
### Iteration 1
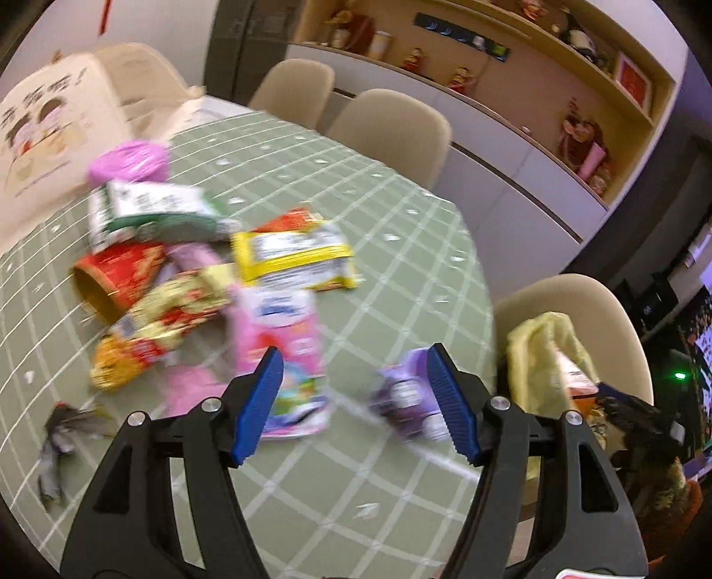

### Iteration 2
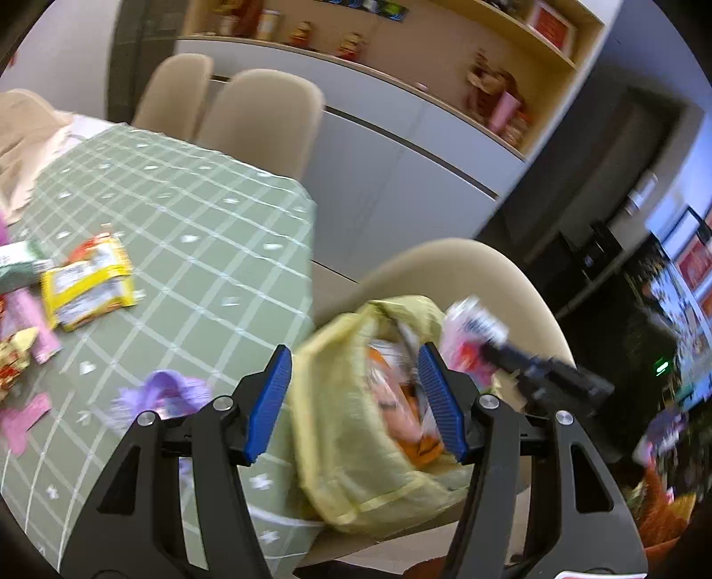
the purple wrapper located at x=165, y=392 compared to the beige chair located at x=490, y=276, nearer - The purple wrapper.
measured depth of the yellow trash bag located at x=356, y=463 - 16.5 cm.
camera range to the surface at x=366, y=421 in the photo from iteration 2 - 17.3 cm.
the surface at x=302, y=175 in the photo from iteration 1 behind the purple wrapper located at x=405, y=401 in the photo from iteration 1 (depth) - 22.9 cm.
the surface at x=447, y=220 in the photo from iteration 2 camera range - 104.4 cm.
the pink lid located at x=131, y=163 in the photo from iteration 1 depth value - 17.3 cm.
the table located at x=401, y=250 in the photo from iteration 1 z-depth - 35.2 cm.
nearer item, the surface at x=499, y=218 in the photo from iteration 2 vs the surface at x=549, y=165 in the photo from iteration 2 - The surface at x=549, y=165 in the photo from iteration 2.
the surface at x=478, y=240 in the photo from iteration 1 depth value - 111.2 cm.
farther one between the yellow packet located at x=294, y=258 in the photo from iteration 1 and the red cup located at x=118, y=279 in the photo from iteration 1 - The yellow packet.
